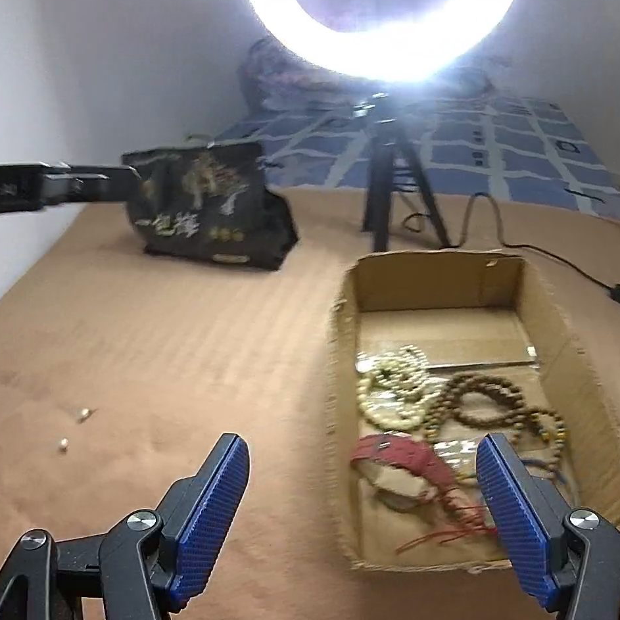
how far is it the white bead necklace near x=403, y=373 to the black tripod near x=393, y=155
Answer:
About 21.4 cm.
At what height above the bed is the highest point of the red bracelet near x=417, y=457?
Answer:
About 6.6 cm.
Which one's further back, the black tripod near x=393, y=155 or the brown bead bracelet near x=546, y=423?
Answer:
The black tripod.
